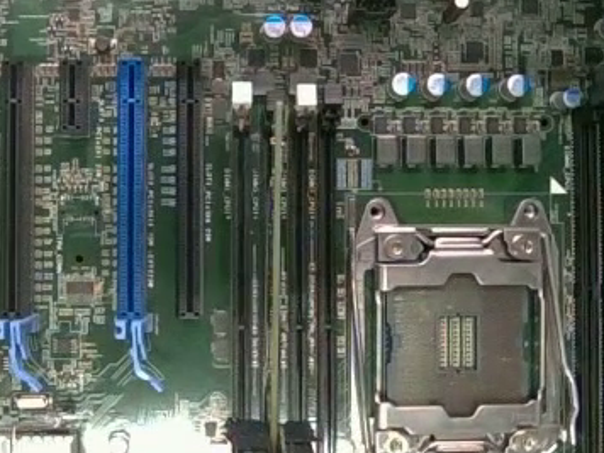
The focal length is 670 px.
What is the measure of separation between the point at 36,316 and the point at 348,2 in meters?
0.159

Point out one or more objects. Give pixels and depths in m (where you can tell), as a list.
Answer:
- ram (275, 287)
- socket (460, 350): 0.249 m

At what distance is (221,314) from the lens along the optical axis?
0.240 m

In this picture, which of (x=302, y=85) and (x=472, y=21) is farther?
(x=472, y=21)

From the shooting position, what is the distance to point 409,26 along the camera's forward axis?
246mm

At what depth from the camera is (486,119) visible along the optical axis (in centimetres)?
24.9

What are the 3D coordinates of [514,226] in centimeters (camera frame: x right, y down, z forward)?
(7.6, 0.0, 25.0)

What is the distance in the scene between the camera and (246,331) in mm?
240

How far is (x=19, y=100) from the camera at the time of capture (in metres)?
0.222

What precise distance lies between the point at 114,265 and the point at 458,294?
0.124 metres

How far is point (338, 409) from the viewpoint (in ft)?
0.803

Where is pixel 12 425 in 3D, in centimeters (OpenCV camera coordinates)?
(-10.3, 7.1, 23.3)

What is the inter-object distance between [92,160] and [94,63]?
0.115 feet

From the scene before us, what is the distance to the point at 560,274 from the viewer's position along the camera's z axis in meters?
0.254

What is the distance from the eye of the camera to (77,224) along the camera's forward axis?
0.766 feet

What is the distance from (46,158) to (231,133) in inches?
2.64
